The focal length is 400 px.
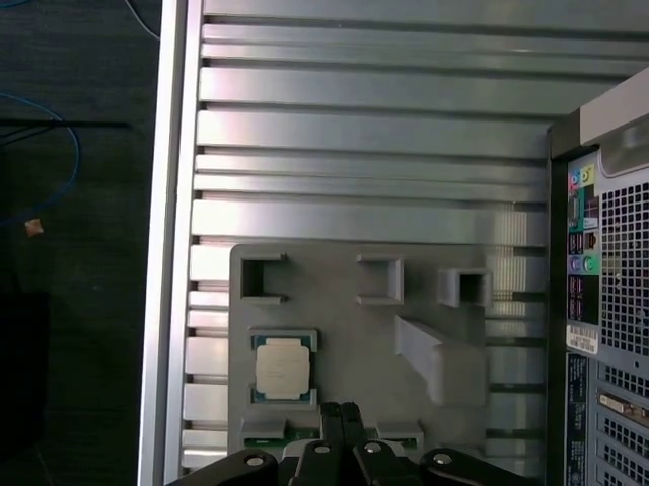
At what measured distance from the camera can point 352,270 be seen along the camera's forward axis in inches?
13.40

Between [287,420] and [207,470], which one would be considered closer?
[207,470]

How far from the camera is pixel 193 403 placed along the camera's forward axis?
341 mm

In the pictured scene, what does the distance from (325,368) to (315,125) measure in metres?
0.21

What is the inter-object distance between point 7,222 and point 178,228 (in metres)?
1.20

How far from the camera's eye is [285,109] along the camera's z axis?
1.161 ft

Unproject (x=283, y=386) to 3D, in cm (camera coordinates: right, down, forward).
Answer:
(-3.3, 11.1, 32.1)

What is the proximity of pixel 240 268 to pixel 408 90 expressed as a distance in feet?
0.70

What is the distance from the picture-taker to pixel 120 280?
1193 mm

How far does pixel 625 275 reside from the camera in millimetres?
268

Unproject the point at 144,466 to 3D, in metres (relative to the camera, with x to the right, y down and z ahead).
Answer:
(-0.154, 0.187, 0.339)

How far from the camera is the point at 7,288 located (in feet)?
3.84

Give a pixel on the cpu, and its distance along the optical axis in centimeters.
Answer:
[283, 367], 32.1 centimeters

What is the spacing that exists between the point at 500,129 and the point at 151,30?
4.110ft

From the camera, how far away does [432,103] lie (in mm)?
353

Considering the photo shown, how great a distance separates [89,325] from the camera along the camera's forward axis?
1188mm

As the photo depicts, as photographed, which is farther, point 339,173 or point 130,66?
point 130,66

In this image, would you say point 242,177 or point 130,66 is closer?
point 242,177
